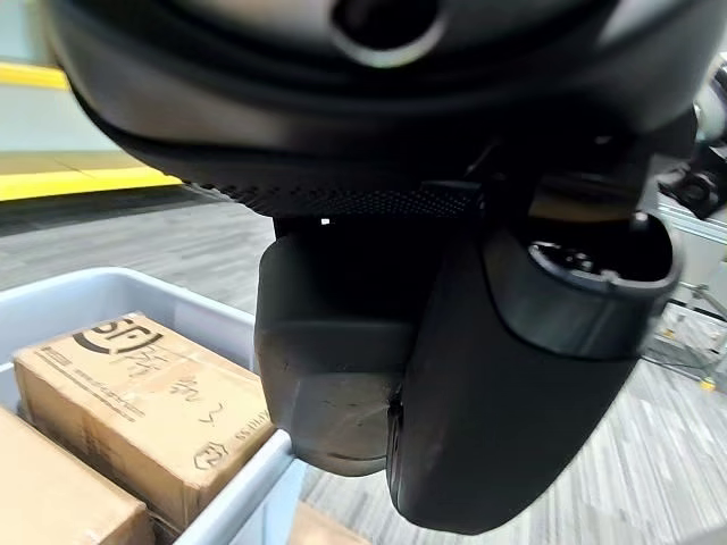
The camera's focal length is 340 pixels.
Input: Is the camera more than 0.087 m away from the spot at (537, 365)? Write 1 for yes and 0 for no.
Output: 0
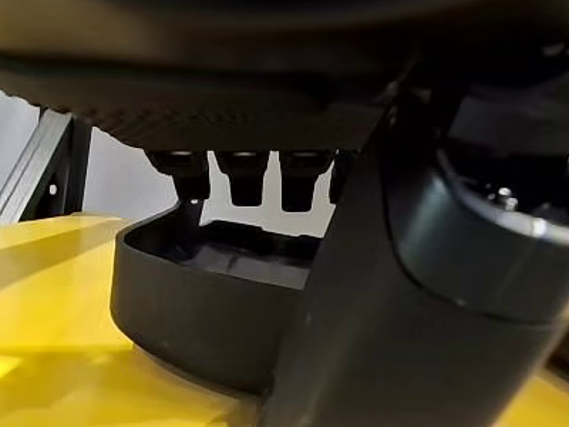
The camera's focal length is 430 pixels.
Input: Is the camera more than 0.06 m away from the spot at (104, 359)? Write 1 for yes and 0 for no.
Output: 1
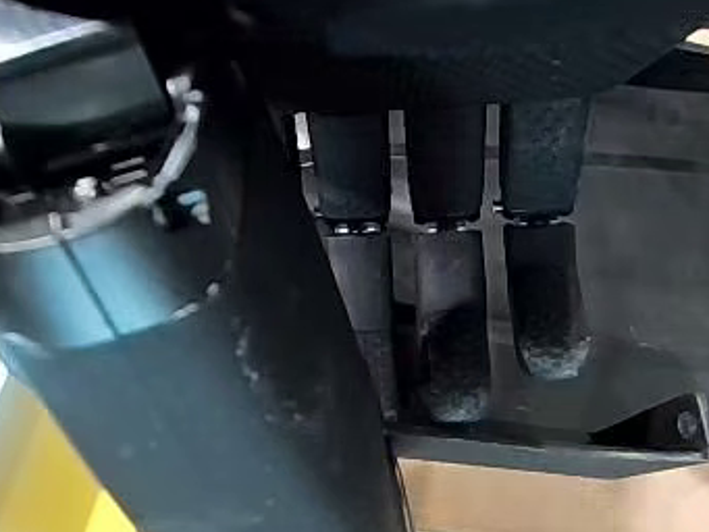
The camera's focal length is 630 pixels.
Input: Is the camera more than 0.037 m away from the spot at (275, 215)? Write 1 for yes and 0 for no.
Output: 1
